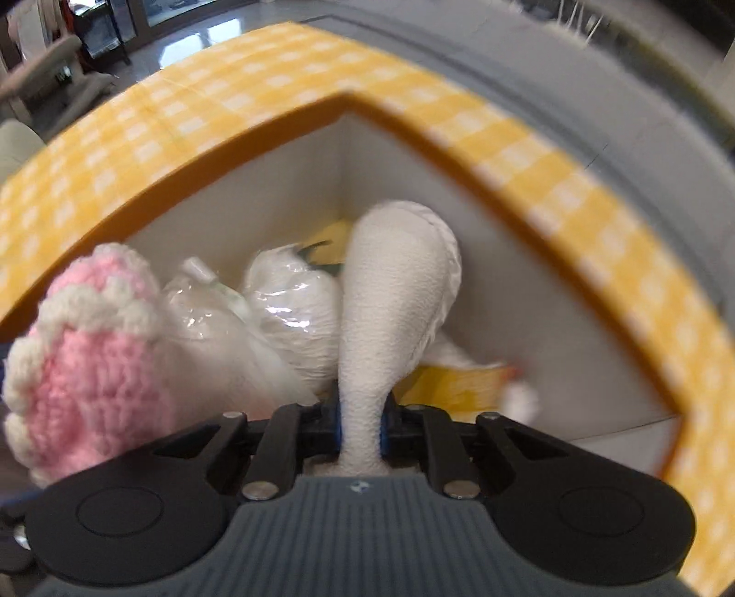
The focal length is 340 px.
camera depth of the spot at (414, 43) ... 48.9 inches.
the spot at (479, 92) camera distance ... 41.8 inches.
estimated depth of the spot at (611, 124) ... 37.9 inches.
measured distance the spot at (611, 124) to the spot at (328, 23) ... 57.7 inches.
